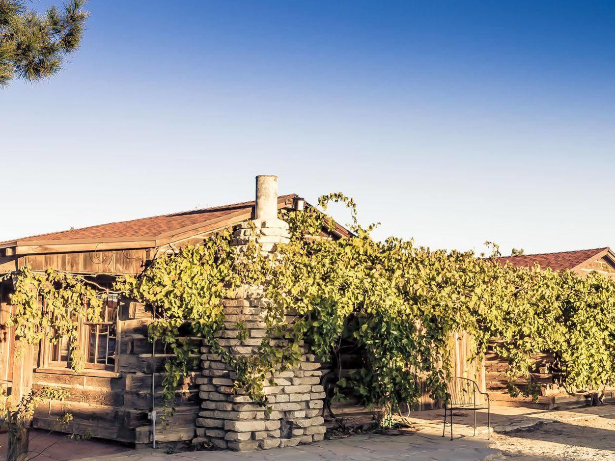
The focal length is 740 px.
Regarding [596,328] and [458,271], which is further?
[596,328]

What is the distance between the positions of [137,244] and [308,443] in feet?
11.9

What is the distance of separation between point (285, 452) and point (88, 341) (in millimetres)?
4264

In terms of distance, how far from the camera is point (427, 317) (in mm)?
12296

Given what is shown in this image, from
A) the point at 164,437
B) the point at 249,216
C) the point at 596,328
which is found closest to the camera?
the point at 164,437

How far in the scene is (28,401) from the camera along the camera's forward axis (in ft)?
29.3

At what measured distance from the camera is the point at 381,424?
11.9 meters

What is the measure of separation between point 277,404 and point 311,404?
64 cm

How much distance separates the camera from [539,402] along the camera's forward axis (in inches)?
626

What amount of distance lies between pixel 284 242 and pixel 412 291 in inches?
103

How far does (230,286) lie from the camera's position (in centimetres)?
1046

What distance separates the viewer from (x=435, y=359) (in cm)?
1214

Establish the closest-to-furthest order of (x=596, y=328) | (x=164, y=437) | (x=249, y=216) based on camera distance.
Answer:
1. (x=164, y=437)
2. (x=249, y=216)
3. (x=596, y=328)

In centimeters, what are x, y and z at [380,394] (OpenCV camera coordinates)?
(113, 255, 1154)

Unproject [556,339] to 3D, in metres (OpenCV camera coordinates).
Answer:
(5.14, 2.26, 15.37)

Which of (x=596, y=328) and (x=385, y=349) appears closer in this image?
(x=385, y=349)

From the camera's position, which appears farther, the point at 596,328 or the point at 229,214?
the point at 596,328

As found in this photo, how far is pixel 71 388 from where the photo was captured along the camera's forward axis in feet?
36.6

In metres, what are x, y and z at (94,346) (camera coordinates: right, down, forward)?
(-3.48, 1.89, 12.13)

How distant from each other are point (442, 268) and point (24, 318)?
22.2 ft

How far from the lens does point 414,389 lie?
11815 millimetres

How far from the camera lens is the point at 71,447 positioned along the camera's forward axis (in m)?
10.4

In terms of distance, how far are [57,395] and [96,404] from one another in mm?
1113
